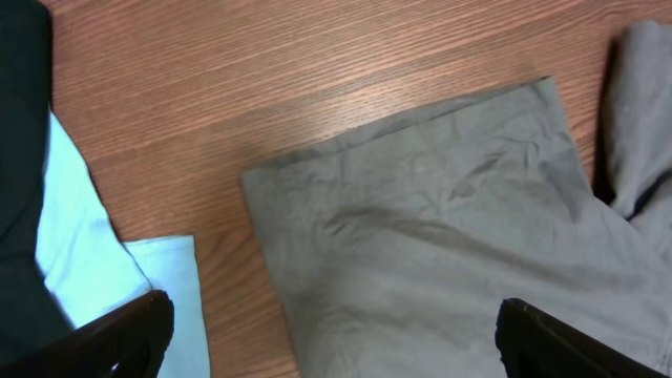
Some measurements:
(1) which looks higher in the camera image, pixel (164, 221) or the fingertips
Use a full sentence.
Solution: Pixel (164, 221) is higher in the camera image.
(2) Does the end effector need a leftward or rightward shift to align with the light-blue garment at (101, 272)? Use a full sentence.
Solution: Relative to the gripper, the light-blue garment at (101, 272) is on the left.
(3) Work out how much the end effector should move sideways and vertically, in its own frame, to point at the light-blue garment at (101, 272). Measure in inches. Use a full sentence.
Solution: The in-plane displacement from the gripper axis to the light-blue garment at (101, 272) amounts to 7.7 inches to the left and 4.4 inches down.
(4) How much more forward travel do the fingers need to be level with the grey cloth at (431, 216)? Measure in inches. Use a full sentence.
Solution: The gripper's remaining advance to be level with the grey cloth at (431, 216) is 7.5 inches.
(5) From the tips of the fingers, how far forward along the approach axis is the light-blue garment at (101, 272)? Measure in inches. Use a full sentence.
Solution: Along the tool axis, the light-blue garment at (101, 272) sits beyond the tool tip by 5.9 inches.
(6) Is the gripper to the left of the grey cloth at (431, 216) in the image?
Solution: Yes.
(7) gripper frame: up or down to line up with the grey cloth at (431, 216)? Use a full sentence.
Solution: To aim directly at the grey cloth at (431, 216), the end effector must shift, in its own frame, down.
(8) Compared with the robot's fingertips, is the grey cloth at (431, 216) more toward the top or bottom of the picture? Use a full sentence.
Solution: The grey cloth at (431, 216) is nearer the top of the picture than the robot's fingertips.
